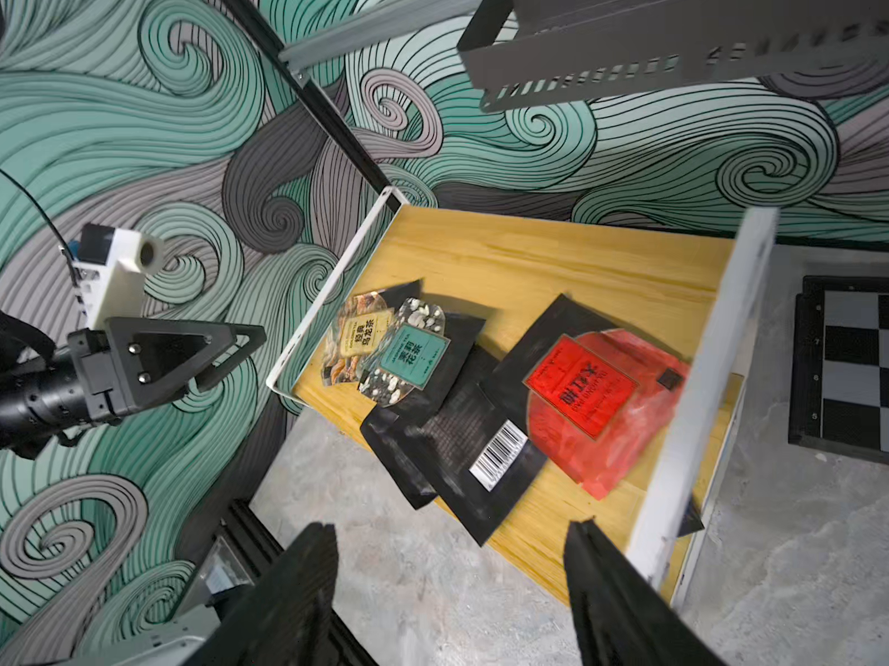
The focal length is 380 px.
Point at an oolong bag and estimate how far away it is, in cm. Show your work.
Pixel: (364, 314)
Edges: (323, 380), (390, 286)
Apparent span = sqrt((390 - 323)^2 + (380 - 286)^2) = 115 px
Actual span ≈ 9.2 cm
Distance = focal length * actual span / apparent span = 380 * 9.2 / 115 = 30.4 cm
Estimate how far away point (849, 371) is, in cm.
38.0
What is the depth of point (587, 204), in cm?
65.0
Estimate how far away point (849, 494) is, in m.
0.37
